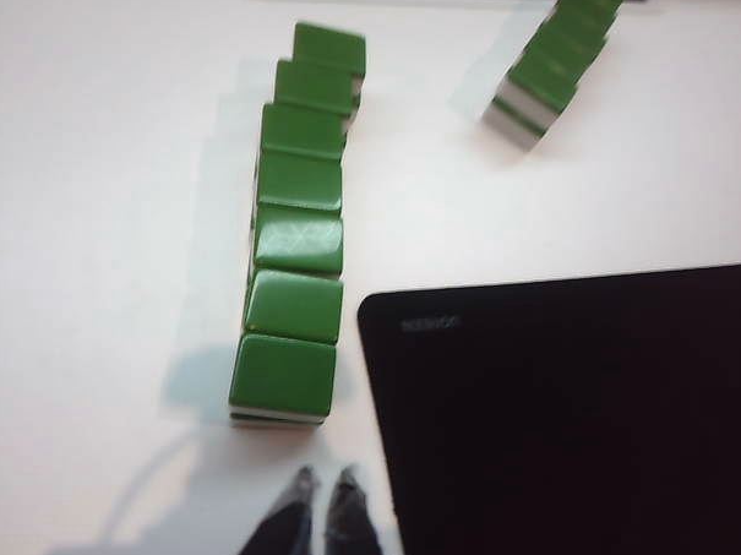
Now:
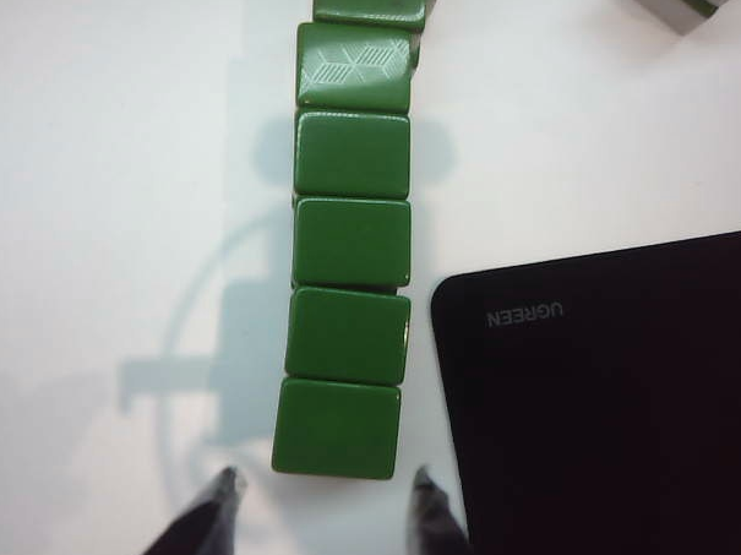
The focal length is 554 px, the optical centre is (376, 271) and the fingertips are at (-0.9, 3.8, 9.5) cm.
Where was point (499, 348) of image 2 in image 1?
[412, 348]
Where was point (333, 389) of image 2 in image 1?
[283, 344]
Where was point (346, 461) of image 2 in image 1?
[291, 399]
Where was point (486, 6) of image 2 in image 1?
[393, 120]
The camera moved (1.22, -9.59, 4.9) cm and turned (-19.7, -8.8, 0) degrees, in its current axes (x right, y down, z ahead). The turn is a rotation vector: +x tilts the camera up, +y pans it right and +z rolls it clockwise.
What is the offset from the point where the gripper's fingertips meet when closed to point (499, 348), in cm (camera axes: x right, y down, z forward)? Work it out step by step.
Match in image 1: (412, 348)
Lens distortion: small
With the camera's turn undone = (412, 348) rotated by (19.7, 8.8, 0) degrees = (501, 155)
Parallax in y = 155 - 348 = -193 px
Pixels from centre = 155 - 271 = -116 px
Depth = (focal length * move down - pixels from centre * move ahead) / parallax = (554 * (-9.59) - (-116) * 4.9) / (-193) = (-5312.86 - (-568.4)) / (-193) = -4744.46 / (-193) = 24.6 cm
Right of the camera = (x - centre x) * depth / focal length = (499 - 376) * 24.6 / 554 = 5.5 cm
Down from the camera = (y - centre y) * depth / focal length = (348 - 271) * 24.6 / 554 = 3.4 cm
From the fingertips = (right, down, depth) - fingertips = (5.5, 3.4, 24.6) - (-0.9, 3.8, 9.5) = (6.4, -0.4, 15.1) cm
If I closed now, would that point be between the fingertips? no
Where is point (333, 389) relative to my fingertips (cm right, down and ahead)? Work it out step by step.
Match in image 1: (283, 344)
Lens distortion: small
With the camera's turn undone = (283, 344) rotated by (19.7, 8.8, 0) degrees = (369, 151)
Parallax in y = 151 - 389 = -238 px
Pixels from centre = 151 - 271 = -120 px
Depth = (focal length * move down - pixels from centre * move ahead) / parallax = (554 * (-9.59) - (-120) * 4.9) / (-238) = (-5312.86 - (-588)) / (-238) = -4724.86 / (-238) = 19.9 cm
Right of the camera = (x - centre x) * depth / focal length = (333 - 376) * 19.9 / 554 = -1.5 cm
Down from the camera = (y - centre y) * depth / focal length = (389 - 271) * 19.9 / 554 = 4.2 cm
From the fingertips = (right, down, depth) - fingertips = (-1.5, 4.2, 19.9) - (-0.9, 3.8, 9.5) = (-0.6, 0.4, 10.4) cm
If I closed now, would that point be between the fingertips? no
